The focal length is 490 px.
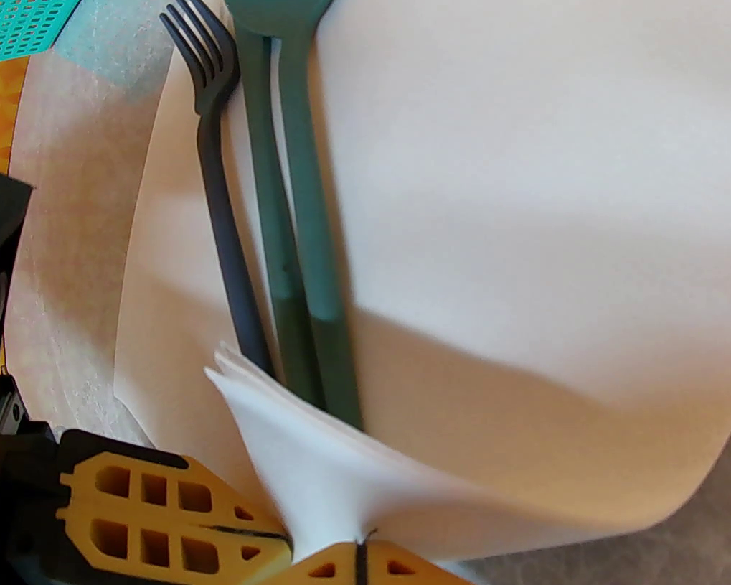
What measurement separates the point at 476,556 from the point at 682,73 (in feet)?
0.332

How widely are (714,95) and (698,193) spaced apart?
0.060ft

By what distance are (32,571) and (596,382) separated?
0.129m

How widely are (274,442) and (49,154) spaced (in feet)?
1.003

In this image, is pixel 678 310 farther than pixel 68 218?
No

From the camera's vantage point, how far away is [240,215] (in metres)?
0.132

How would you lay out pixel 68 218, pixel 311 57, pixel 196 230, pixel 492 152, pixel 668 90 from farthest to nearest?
1. pixel 68 218
2. pixel 196 230
3. pixel 311 57
4. pixel 492 152
5. pixel 668 90

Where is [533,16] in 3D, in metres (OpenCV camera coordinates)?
(0.033, -0.054, 0.078)

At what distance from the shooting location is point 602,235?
0.075 meters

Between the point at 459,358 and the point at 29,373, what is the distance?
1.378ft

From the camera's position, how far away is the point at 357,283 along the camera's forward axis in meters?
0.108

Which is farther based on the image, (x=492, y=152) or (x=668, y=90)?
(x=492, y=152)

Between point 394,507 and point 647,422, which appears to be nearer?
point 647,422

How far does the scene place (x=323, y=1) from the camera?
0.106 meters

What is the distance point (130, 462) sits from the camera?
11.6 cm

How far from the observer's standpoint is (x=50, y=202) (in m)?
0.277

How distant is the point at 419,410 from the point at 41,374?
350 millimetres

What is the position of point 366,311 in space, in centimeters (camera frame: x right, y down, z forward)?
(0.0, 0.4, 10.7)

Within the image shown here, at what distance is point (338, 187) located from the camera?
0.363 ft

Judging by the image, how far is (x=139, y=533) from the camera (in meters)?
0.096

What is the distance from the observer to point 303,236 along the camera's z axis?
109 millimetres

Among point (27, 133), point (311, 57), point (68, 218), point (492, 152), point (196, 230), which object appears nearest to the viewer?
point (492, 152)

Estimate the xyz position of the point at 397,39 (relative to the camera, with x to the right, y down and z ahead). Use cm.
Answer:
(0.8, -5.7, 9.8)
